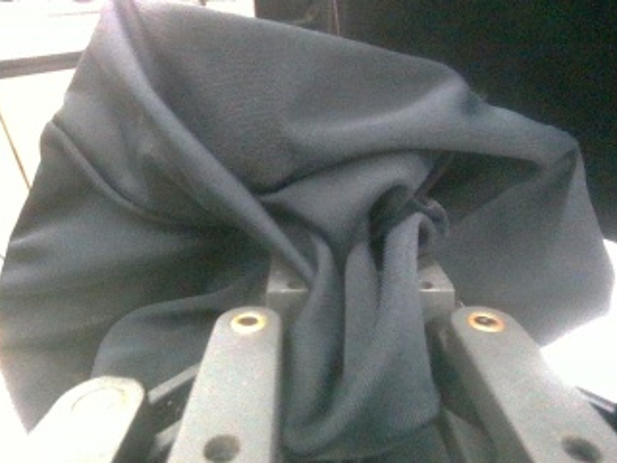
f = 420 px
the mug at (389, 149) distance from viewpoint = Not visible
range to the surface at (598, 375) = 0.307 meters
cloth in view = YES
